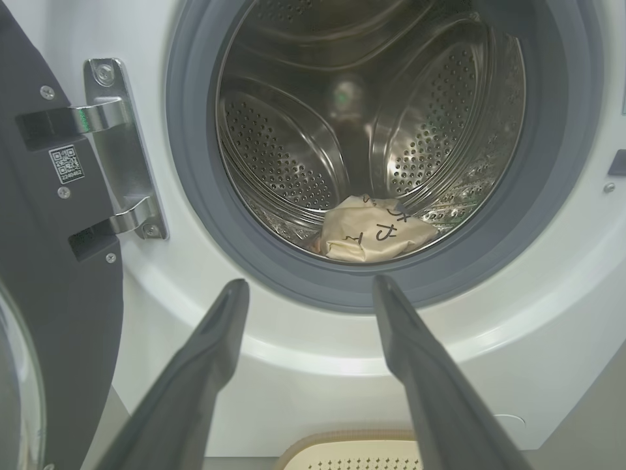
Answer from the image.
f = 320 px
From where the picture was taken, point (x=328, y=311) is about thirty-five centimetres away.
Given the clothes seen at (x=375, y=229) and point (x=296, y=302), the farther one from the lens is the clothes seen at (x=375, y=229).
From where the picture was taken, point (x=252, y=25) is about fifty-three centimetres away.
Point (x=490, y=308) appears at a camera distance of thirty-three centimetres.
